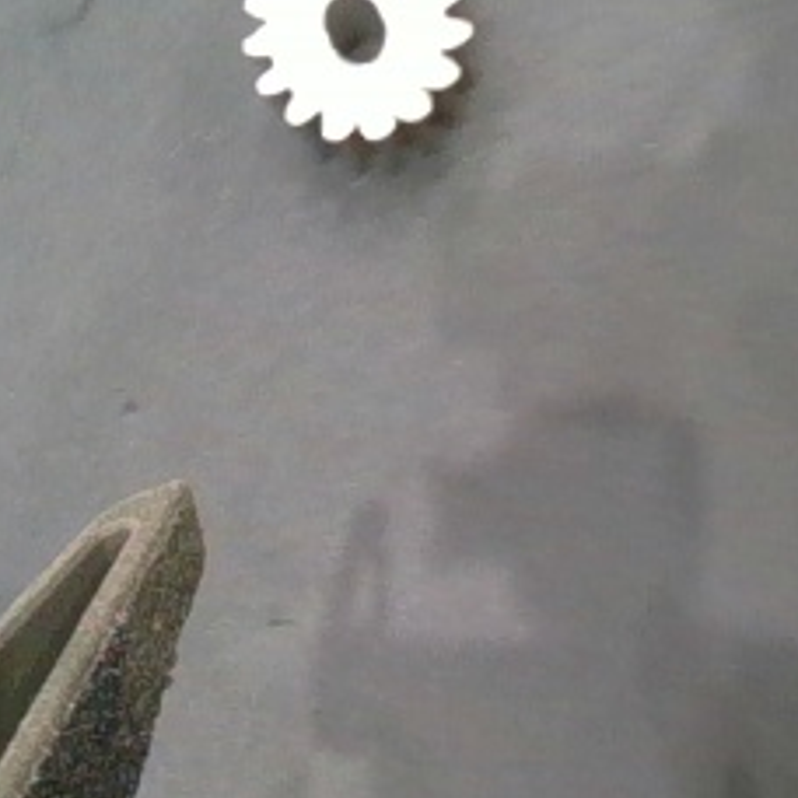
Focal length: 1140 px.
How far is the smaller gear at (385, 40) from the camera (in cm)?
22.7
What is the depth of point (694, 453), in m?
0.257
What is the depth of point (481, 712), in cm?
26.6
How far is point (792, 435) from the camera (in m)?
0.256
